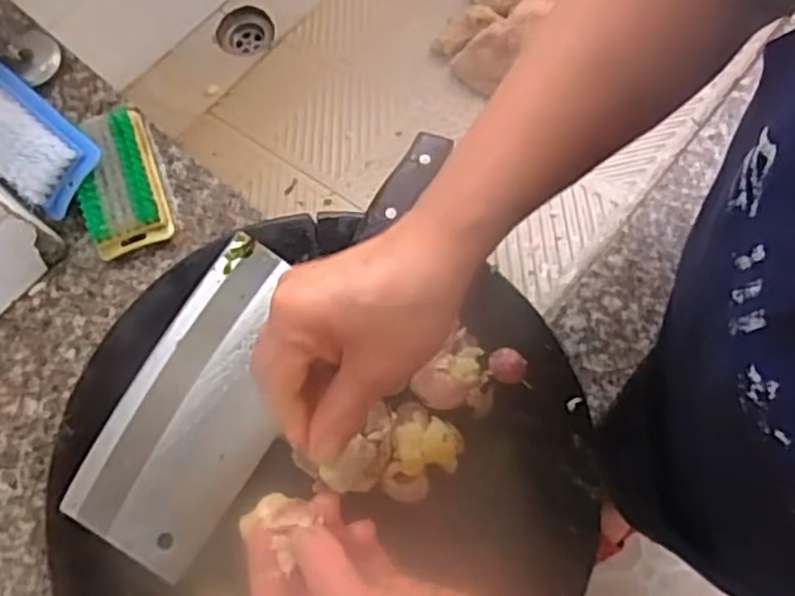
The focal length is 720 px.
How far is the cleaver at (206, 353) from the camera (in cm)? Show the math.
Endpoints: (421, 134), (143, 568)
Physical size ≈ 31.4 cm
Size in the image = √((421 - 143)² + (568 - 134)²) = 515 px
Distance from the camera = focal length × physical size / size in the image = 720 × 31.4 / 515 = 43.9 cm
